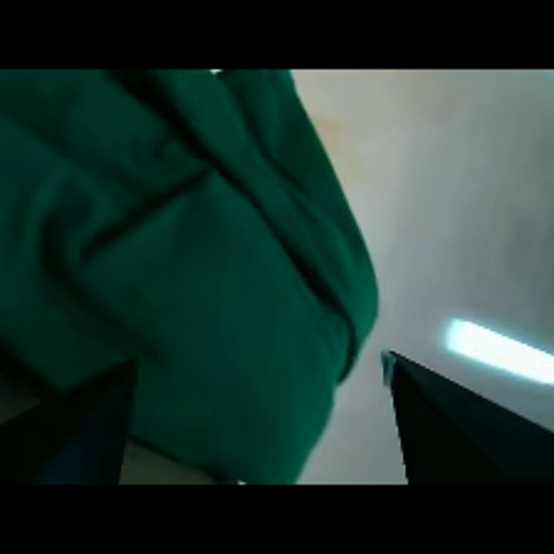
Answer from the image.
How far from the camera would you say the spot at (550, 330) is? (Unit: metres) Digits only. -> 0.489
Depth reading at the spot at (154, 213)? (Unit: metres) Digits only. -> 0.299
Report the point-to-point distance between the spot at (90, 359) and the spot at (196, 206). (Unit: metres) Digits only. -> 0.094
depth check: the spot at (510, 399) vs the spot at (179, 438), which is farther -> spot at (510, 399)
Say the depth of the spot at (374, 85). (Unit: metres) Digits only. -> 0.384
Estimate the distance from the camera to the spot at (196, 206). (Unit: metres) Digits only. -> 0.308
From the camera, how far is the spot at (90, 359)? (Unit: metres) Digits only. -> 0.288
